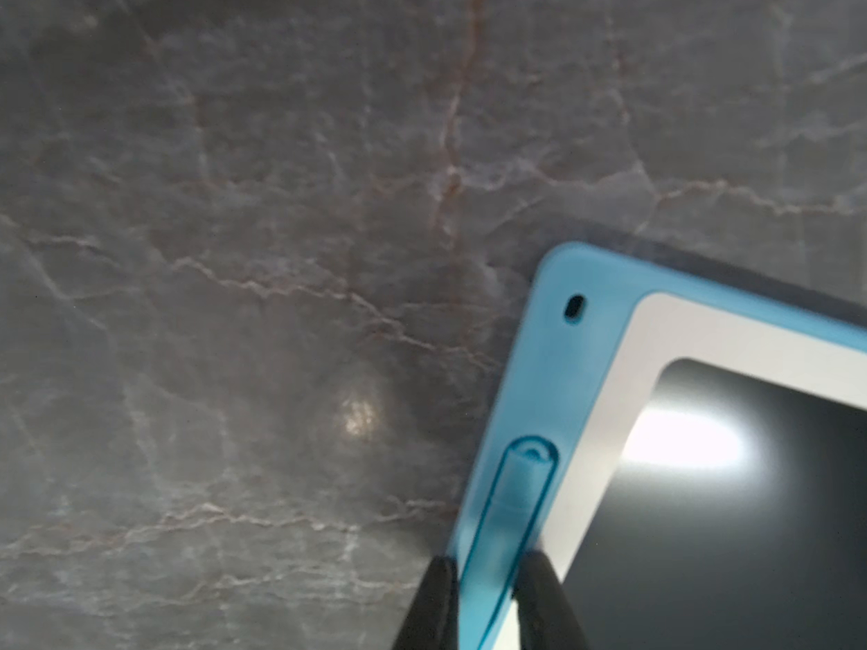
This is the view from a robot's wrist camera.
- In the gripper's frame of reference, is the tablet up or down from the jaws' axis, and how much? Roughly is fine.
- Up by 2 centimeters.
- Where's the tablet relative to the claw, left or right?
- Right.
